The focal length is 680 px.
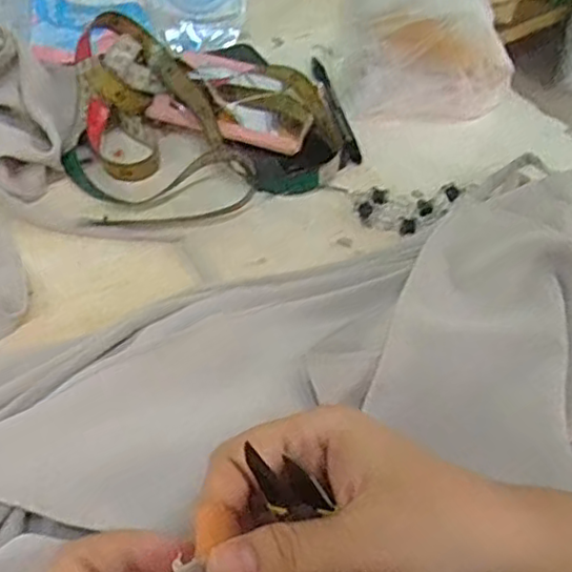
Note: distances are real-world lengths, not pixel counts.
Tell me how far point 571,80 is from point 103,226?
1970mm

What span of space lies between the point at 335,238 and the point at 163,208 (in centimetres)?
12.0

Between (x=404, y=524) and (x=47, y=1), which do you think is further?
(x=47, y=1)

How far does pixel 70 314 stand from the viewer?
1.304 ft

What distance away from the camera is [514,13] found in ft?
6.23

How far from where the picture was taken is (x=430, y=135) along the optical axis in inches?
22.28

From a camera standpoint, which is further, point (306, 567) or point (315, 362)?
point (315, 362)

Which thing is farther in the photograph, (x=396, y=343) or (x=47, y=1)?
(x=47, y=1)

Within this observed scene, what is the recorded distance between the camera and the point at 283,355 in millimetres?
364

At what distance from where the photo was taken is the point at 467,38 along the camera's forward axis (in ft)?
1.71

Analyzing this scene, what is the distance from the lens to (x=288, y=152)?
0.51m

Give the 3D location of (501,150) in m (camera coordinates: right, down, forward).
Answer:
(0.171, -0.107, 0.567)

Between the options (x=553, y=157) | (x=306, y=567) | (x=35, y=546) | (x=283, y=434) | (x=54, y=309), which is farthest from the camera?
(x=553, y=157)

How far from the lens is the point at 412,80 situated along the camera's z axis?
21.58 inches

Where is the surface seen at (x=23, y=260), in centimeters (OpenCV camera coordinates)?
(-16.5, -1.6, 42.0)

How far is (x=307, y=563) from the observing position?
20.1 centimetres

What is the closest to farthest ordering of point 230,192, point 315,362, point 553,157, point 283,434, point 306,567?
point 306,567
point 283,434
point 315,362
point 230,192
point 553,157

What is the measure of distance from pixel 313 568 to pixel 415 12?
42.9 cm

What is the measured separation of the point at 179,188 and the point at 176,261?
0.07 meters

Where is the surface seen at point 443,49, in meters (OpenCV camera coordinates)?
(0.116, -0.174, 0.529)

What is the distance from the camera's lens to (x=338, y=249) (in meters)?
0.47

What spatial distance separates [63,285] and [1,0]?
1.075ft

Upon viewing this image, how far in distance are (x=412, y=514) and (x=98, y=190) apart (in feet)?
1.10
